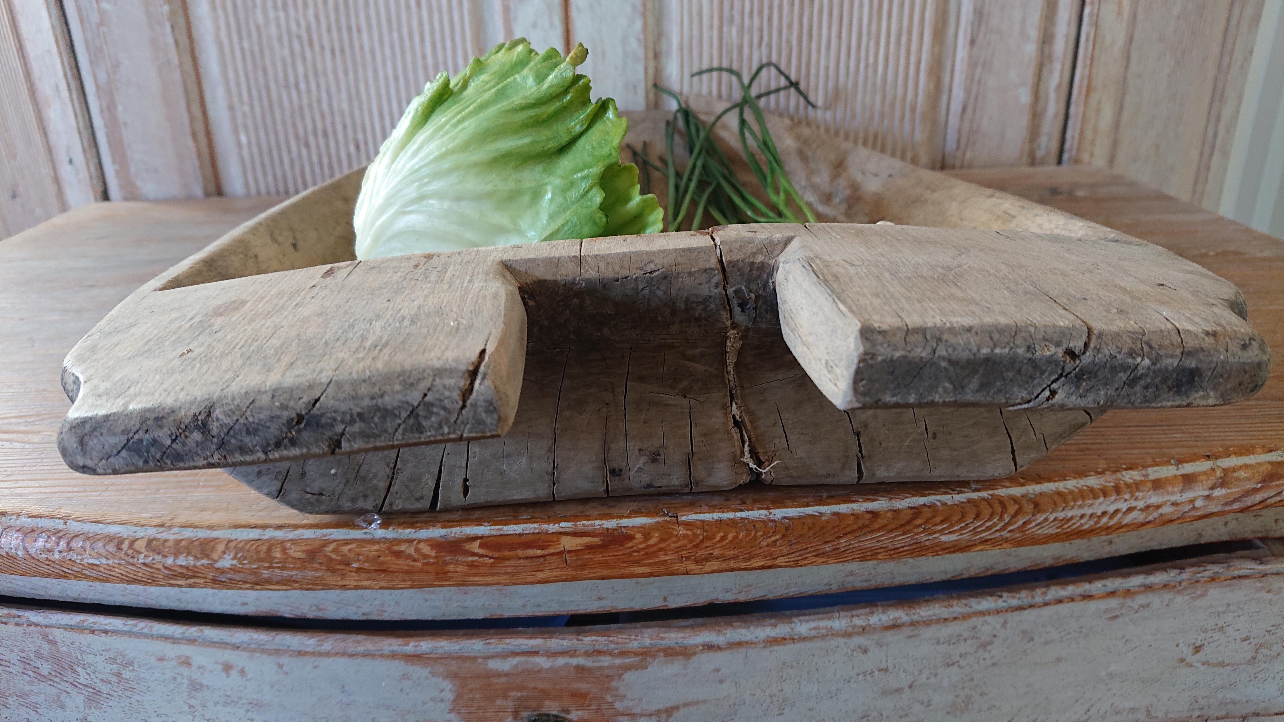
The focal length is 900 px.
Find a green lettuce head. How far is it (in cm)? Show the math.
Location: (502, 162)
Endpoints: (361, 190), (623, 136)
Size in pixels = sqrt((623 - 361)^2 + (190 - 136)^2) = 268 px
True size: about 13.4 cm
Distance = focal length * true size / size in pixels = 900 * 13.4 / 268 = 45.0 cm
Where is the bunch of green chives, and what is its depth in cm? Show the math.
Location: (715, 167)
Endpoints: (668, 230), (796, 81)
Size in pixels = sqrt((796 - 668)^2 + (230 - 81)^2) = 196 px
True size: about 14.1 cm
Distance = focal length * true size / size in pixels = 900 * 14.1 / 196 = 64.7 cm
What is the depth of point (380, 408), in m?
0.260
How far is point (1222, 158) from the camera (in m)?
0.815
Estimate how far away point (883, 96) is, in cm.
73.8
